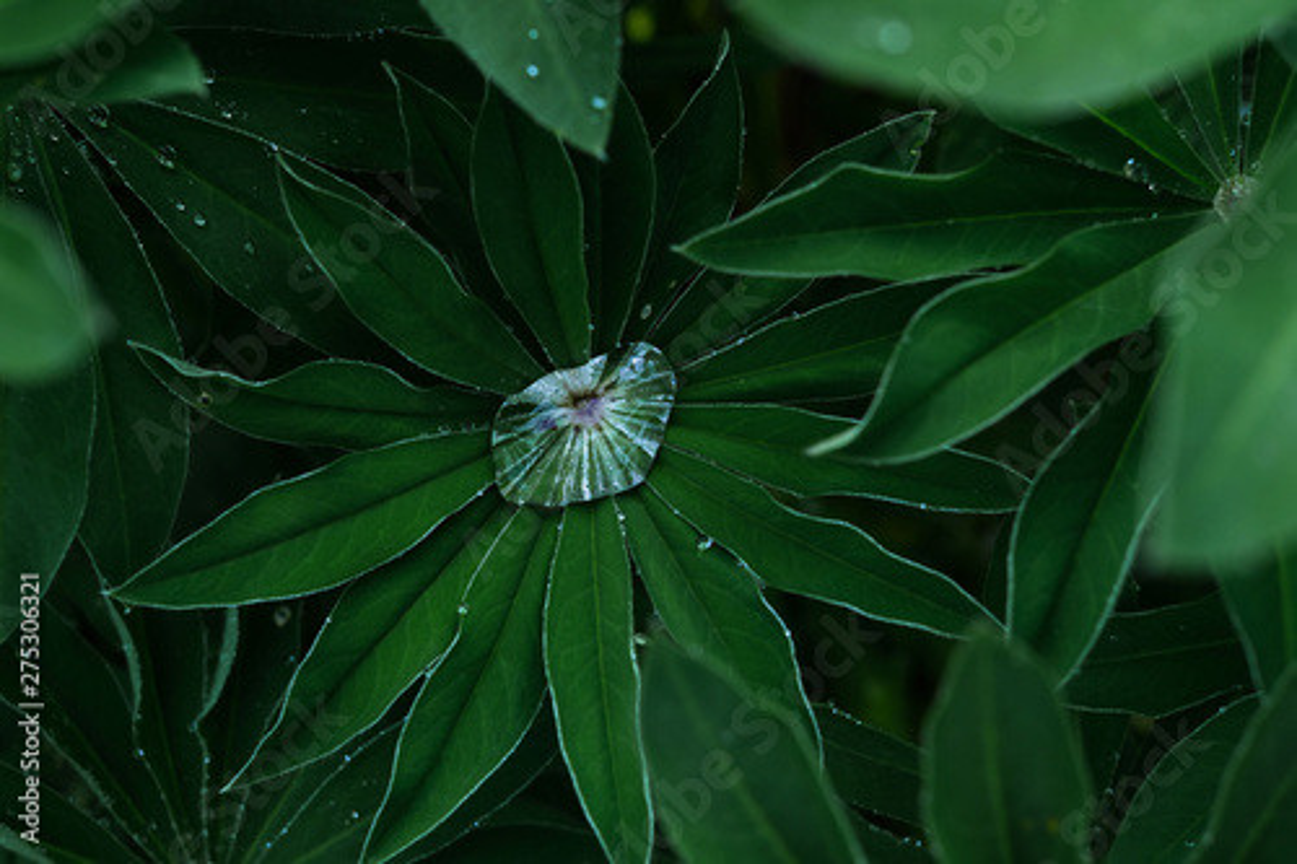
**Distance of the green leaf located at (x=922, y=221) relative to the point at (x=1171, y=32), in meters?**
0.069m

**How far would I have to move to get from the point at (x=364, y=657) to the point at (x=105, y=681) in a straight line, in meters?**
0.069m

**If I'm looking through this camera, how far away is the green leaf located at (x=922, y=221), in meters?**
0.307m

